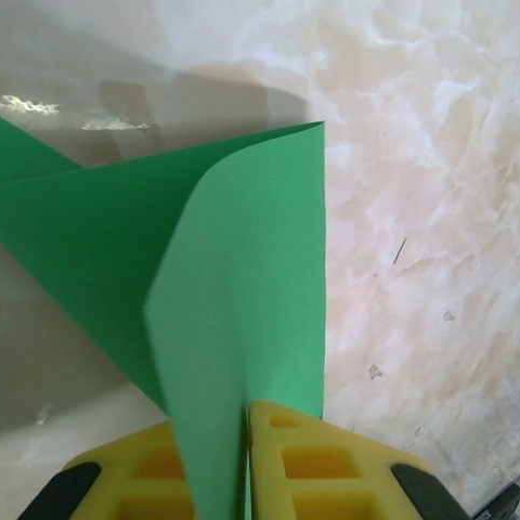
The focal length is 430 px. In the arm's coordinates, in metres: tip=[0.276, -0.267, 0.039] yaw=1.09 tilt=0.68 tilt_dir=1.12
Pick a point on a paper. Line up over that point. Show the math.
Paper: pixel (246, 226)
Where the gripper would land: (186, 362)
Offset right in the image ≈ 0.011 m
Offset up in the image ≈ 0.038 m
Image right, in the arm's axes = (cos(yaw), sin(yaw)) = (cos(1.09), sin(1.09)) = (0.462, 0.887)
Image up, in the arm's axes = (-sin(yaw), cos(yaw)) = (-0.887, 0.462)
Move = offset right × image right + offset up × image up = 0.011 × (0.462, 0.887) + 0.038 × (-0.887, 0.462) = (-0.029, 0.027) m
New position = tip + move = (0.276, -0.267) + (-0.029, 0.027) = (0.247, -0.240) m
Length of the move = √((-0.029)² + 0.027²) = 0.040 m
Lined up before moving (within 0.02 m)? 0.040 ≥ 0.02, so no
